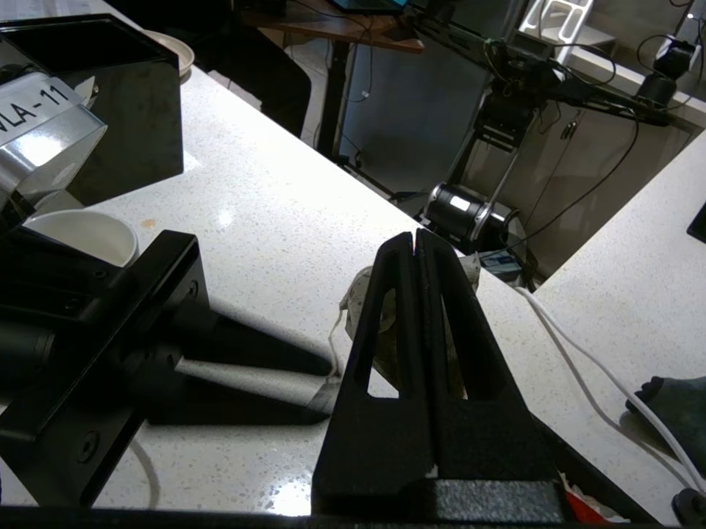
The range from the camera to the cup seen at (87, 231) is 39 centimeters.
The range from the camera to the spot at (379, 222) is 63 centimeters.
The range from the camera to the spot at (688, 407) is 43 centimeters.
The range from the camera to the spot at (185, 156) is 66 centimeters.
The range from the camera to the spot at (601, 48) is 161 centimeters.
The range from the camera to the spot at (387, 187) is 211 centimeters.
